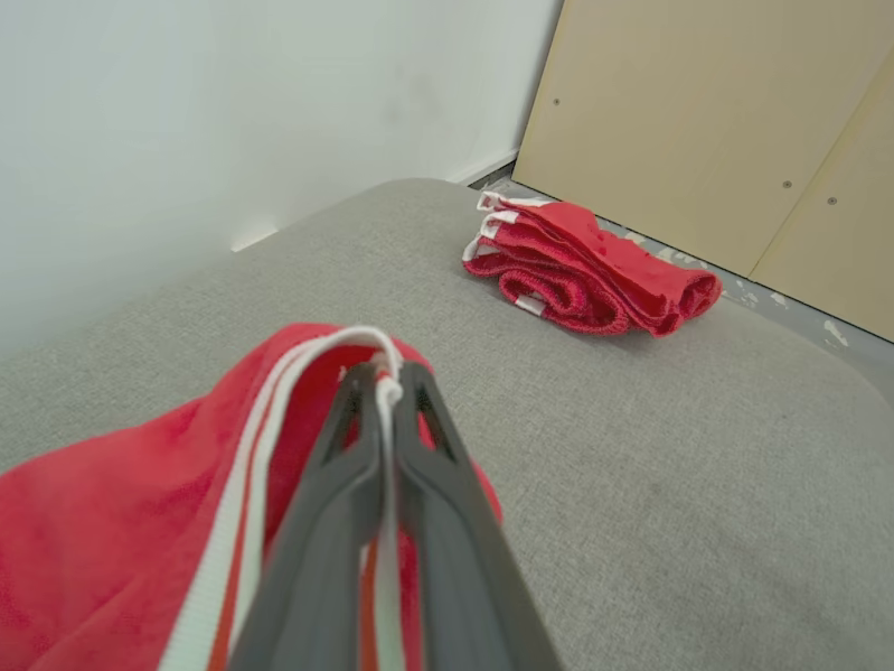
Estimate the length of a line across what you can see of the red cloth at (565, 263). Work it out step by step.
Physical size ≈ 14.3 cm
Edge pixels: (483, 223), (682, 322)
Size in pixels = sqrt((682 - 483)^2 + (322 - 223)^2) = 222 px
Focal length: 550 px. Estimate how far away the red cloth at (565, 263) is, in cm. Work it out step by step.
Depth = focal length * physical size / size in pixels = 550 * 14.3 / 222 = 35.4 cm
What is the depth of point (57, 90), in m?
0.477
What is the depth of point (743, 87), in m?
1.062
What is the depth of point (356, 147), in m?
0.857
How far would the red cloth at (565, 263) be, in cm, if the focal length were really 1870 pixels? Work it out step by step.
Depth = focal length * physical size / size in pixels = 1870 * 14.3 / 222 = 120.5 cm
